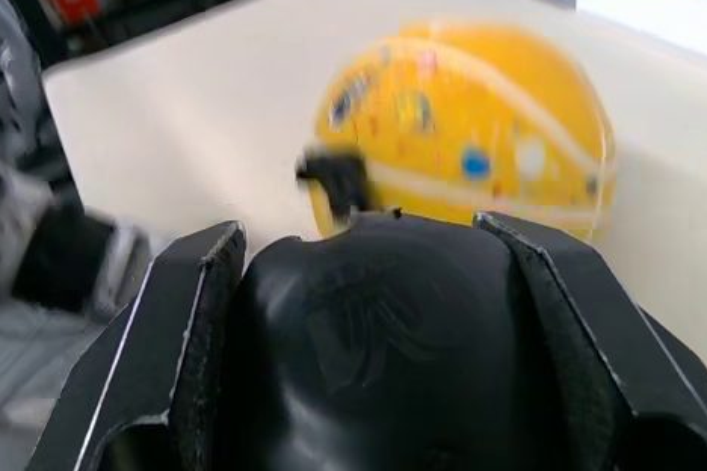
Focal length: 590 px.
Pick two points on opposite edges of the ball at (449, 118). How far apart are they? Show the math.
Actual size ≈ 15.2 cm
Edge pixels: (323, 98), (614, 144)
Apparent size = √((614 − 323)² + (144 − 98)²) = 295 px
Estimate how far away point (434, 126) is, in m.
0.278
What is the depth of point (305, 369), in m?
0.068
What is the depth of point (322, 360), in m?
0.068
